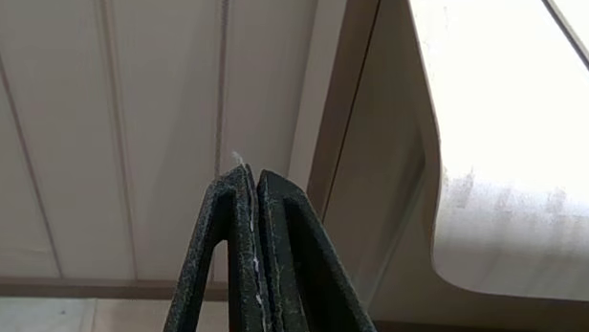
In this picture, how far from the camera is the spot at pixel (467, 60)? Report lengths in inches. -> That's 14.0 inches.
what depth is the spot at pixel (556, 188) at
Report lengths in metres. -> Somewhere near 0.308 metres.
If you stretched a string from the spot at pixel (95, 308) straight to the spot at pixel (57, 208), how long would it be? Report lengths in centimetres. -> I'd say 22.2 centimetres.
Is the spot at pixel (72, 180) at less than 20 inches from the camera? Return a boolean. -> False
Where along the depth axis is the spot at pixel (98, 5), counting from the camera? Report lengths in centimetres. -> 60.9 centimetres.
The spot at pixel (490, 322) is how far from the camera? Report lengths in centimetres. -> It's about 106.2 centimetres away.
